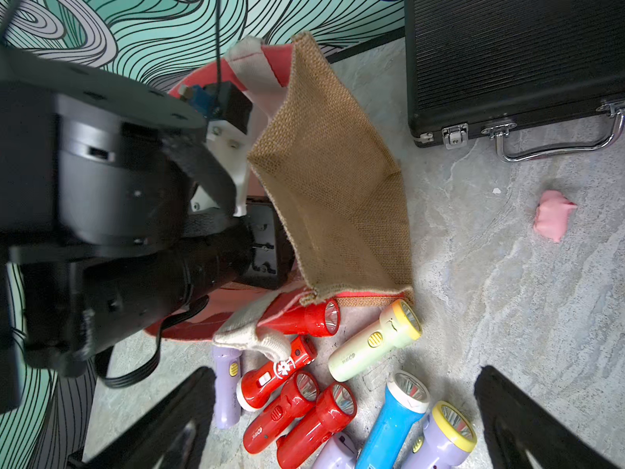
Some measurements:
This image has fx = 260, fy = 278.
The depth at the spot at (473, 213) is 305 millimetres.
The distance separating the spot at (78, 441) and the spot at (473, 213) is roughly 909 millimetres.
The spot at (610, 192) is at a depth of 244 millimetres.
